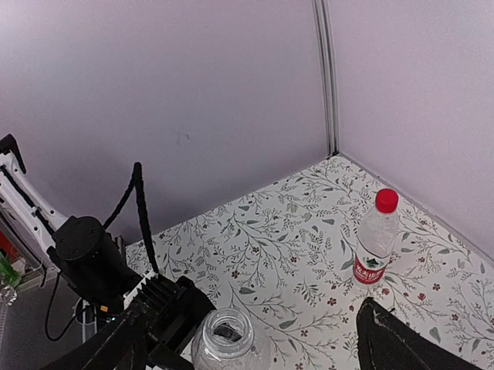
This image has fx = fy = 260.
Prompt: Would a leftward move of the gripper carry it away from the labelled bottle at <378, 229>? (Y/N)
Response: Y.

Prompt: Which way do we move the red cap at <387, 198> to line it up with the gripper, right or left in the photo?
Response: Left.

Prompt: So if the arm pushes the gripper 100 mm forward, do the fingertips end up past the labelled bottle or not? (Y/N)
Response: N.

